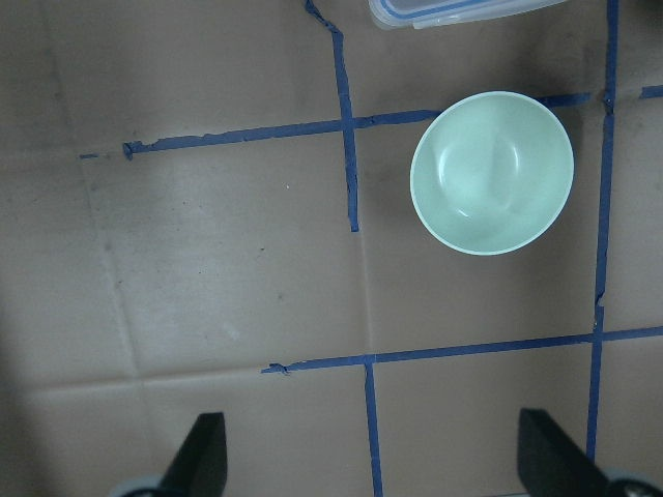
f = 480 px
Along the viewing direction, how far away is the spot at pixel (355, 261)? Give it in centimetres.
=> 47.3 cm
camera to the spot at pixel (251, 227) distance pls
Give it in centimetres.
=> 46.3 cm
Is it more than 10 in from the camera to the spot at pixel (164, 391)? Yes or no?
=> yes
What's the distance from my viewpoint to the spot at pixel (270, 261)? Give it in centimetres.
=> 47.2 cm
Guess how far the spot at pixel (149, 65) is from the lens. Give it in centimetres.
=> 42.3 cm
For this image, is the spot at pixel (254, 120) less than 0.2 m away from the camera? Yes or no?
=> no
